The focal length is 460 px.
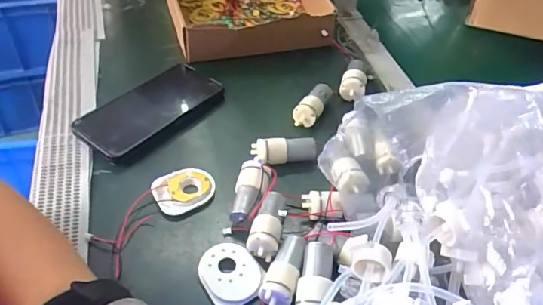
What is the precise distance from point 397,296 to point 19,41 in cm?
135.2

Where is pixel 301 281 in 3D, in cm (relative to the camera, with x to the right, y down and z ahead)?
(2.3, 10.1, 36.3)

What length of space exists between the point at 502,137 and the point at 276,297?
24.3 cm

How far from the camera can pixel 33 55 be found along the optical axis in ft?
4.413

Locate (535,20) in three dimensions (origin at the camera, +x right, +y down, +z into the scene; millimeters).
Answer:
(399, -200, 697)

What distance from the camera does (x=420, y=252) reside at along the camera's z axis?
36.1 cm

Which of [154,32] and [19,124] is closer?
[154,32]

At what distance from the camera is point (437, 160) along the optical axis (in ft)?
1.375

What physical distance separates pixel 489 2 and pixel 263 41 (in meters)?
0.377

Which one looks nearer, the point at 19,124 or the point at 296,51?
the point at 296,51

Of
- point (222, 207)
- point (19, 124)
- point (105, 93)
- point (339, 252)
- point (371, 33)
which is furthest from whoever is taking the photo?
point (19, 124)

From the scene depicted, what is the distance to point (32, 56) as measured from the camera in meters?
1.348

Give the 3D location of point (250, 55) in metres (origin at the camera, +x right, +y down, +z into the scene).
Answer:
(-0.029, -0.130, 0.618)

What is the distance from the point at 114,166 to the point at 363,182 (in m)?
0.249

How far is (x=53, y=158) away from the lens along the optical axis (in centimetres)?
47.2

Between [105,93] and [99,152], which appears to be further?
[105,93]

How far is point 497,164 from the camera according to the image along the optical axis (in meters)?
0.387

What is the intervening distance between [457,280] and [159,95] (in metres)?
0.367

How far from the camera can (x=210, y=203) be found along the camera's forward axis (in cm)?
43.9

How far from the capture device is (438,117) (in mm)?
401

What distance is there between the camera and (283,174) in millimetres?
474

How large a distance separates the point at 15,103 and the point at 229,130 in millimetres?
1142

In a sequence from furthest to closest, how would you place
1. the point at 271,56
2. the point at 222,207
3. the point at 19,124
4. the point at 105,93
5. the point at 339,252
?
the point at 19,124 > the point at 271,56 > the point at 105,93 > the point at 222,207 > the point at 339,252
